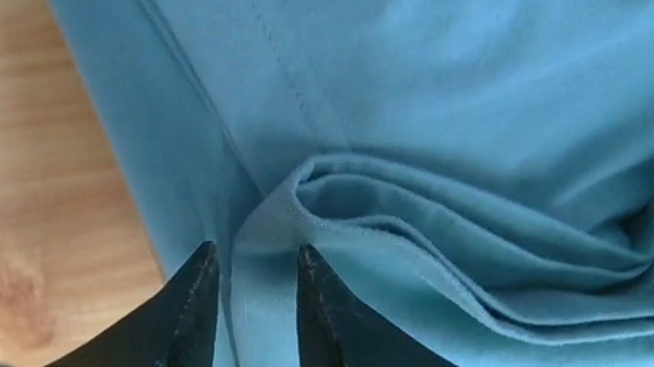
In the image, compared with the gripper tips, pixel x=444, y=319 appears lower.
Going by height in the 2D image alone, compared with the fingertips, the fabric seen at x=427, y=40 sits higher.
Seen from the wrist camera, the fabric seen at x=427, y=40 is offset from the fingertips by 39mm right.
